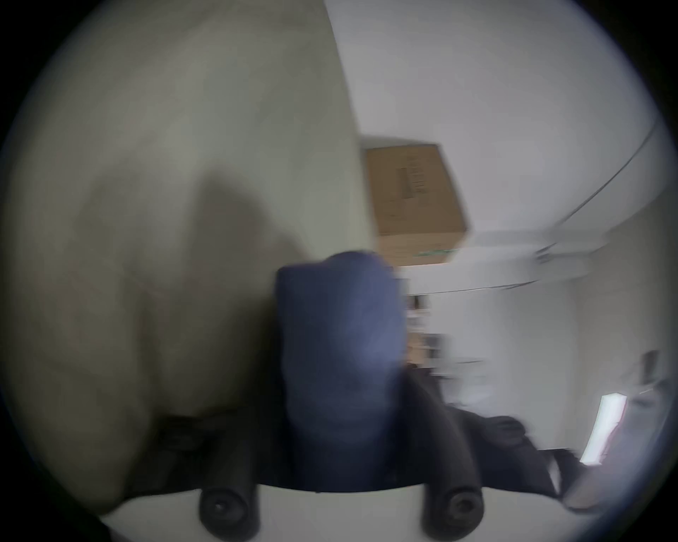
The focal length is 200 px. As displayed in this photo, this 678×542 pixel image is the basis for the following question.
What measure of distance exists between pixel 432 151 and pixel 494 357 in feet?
11.178

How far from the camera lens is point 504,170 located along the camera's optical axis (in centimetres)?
103.5

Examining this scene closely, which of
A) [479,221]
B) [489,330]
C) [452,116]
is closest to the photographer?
[452,116]

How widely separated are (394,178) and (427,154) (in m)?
0.290

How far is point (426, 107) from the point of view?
732 millimetres

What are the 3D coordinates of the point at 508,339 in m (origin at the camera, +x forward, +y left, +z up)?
(2.561, -2.946, -1.182)

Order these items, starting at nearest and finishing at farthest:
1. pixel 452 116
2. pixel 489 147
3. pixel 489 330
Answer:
pixel 452 116 < pixel 489 147 < pixel 489 330

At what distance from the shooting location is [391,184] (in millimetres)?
971

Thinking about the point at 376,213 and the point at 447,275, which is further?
the point at 447,275

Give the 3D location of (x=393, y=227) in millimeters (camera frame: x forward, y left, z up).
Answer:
(911, -257, 210)

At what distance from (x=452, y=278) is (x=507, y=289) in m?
1.203

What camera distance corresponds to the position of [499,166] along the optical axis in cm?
101.7

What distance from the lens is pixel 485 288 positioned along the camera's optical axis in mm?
2852

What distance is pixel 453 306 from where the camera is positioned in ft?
9.807

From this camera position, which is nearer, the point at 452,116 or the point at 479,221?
the point at 452,116

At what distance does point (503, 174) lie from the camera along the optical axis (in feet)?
3.551

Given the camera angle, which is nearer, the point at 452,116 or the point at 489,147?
the point at 452,116

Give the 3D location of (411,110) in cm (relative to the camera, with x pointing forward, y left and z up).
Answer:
(76.8, -36.7, 82.4)

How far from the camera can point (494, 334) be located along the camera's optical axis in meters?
2.663

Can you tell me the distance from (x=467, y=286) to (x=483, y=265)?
513mm

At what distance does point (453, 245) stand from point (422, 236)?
0.778 ft

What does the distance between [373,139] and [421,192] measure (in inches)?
16.70

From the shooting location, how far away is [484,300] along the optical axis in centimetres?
286.9
